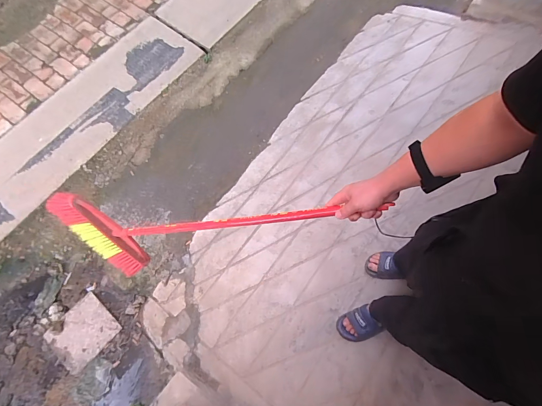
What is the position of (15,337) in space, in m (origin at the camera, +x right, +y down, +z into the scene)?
(-1.307, 0.691, 1.638)

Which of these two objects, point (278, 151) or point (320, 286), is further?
point (278, 151)

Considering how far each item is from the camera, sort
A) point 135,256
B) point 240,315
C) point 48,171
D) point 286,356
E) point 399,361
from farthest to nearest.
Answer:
point 48,171 → point 240,315 → point 286,356 → point 399,361 → point 135,256

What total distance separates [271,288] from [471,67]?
5.770 feet

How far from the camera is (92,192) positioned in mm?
1903

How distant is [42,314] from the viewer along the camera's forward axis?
5.437 feet

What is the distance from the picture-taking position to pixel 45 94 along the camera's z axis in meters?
2.21

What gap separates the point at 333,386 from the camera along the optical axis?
121.1 cm

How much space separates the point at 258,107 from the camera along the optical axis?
80.18 inches

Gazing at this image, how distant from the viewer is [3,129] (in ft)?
7.01

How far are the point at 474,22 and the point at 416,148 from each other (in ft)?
7.17

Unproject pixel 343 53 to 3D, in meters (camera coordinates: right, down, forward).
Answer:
(0.521, -1.069, 2.233)

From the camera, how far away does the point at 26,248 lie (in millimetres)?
1822

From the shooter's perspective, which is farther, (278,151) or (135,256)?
(278,151)

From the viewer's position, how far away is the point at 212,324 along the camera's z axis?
1448 mm

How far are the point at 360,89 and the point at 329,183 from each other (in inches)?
29.24

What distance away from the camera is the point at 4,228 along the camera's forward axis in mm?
1883

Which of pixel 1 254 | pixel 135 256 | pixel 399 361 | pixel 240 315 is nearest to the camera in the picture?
pixel 135 256

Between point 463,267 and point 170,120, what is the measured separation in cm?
197.7

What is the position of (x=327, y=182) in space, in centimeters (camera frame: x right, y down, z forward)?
(30.3, -10.9, 168.4)

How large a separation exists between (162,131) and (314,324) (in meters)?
1.49

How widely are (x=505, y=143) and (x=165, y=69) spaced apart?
2280mm

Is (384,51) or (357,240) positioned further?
(384,51)
